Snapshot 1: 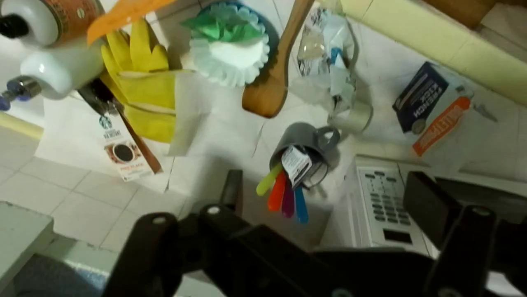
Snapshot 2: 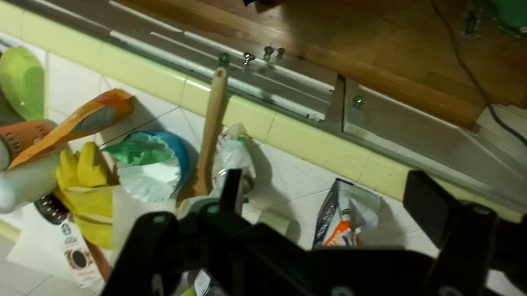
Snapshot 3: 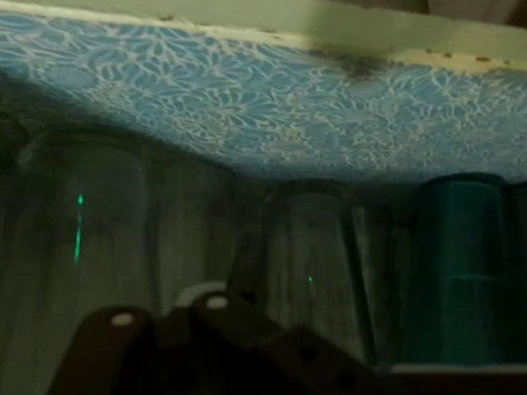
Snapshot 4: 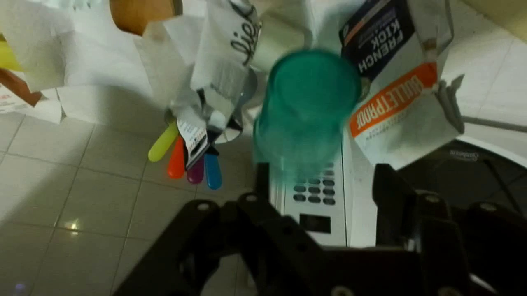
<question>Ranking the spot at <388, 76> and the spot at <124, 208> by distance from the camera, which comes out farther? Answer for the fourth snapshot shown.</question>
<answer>The spot at <124, 208>.</answer>
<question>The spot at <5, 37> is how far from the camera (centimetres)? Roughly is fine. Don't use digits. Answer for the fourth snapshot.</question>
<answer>Thirty-one centimetres.</answer>
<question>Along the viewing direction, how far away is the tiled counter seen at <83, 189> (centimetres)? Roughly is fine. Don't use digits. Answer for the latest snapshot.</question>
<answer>Fifty-eight centimetres.</answer>
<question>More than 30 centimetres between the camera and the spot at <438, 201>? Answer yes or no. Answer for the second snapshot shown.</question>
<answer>No.</answer>
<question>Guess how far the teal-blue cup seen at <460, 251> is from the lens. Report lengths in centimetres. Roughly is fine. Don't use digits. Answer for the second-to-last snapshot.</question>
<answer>Thirty-eight centimetres.</answer>
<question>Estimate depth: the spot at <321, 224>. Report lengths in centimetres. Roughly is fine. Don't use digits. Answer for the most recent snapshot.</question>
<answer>Thirty-seven centimetres.</answer>
